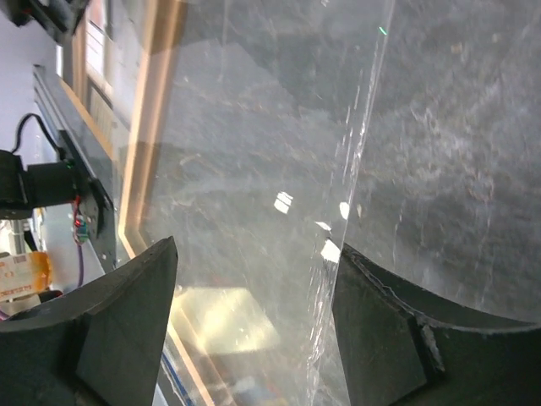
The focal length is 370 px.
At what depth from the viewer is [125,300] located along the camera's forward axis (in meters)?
0.09

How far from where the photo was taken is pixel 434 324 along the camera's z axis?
0.06 meters

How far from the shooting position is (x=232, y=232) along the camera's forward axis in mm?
253

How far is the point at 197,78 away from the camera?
25.5 cm

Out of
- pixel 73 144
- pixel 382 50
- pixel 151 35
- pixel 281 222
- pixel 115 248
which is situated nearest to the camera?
pixel 382 50

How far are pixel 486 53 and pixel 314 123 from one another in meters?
0.08

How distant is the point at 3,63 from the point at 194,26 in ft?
2.02

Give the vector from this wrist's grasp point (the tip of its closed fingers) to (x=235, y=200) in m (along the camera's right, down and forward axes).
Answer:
(-0.015, -0.019, 0.095)

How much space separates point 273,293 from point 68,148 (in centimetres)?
45.0

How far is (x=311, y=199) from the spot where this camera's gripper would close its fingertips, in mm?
57

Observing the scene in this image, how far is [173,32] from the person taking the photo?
0.844 ft

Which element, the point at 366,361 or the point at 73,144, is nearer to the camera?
the point at 366,361

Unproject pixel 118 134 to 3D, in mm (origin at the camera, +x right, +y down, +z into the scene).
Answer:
(-158, -71, 373)

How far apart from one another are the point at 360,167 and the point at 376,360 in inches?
3.82

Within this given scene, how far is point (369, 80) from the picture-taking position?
157 millimetres

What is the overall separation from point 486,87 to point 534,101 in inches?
0.59

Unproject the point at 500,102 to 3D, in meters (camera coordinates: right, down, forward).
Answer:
(0.076, -0.033, 0.123)

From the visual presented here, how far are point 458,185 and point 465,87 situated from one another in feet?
0.11

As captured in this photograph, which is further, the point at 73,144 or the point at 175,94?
the point at 73,144

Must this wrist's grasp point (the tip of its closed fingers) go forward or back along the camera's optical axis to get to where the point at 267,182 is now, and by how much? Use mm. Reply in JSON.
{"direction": "forward", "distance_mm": 68}

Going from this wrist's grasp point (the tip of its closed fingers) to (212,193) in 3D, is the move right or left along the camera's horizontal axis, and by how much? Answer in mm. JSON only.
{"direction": "left", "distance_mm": 34}

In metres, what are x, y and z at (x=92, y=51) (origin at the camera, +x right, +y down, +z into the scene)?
(-0.200, -0.171, 0.400)

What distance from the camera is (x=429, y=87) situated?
0.14 m

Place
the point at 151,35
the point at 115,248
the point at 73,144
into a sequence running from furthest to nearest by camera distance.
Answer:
the point at 73,144
the point at 115,248
the point at 151,35

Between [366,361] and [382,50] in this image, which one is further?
[382,50]

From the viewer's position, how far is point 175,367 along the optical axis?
371 mm

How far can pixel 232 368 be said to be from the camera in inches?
11.09
